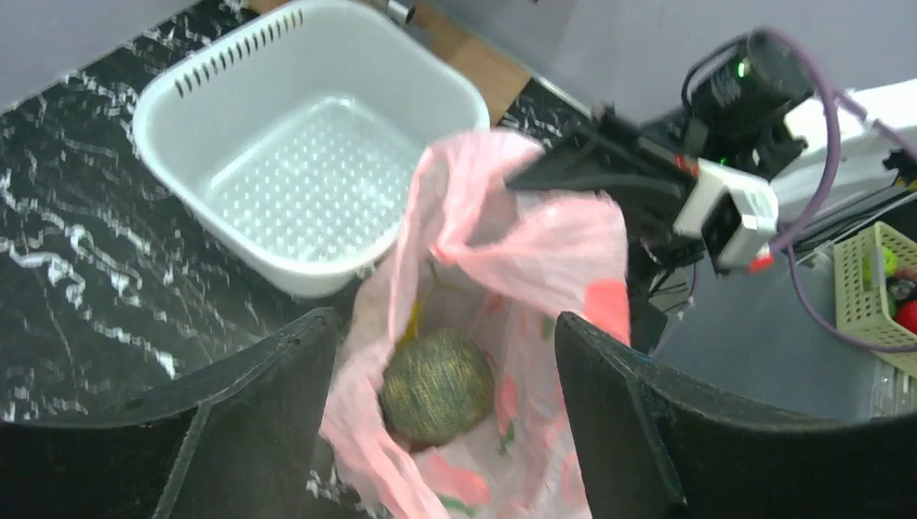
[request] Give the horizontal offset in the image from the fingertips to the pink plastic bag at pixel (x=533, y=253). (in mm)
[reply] right 57 mm
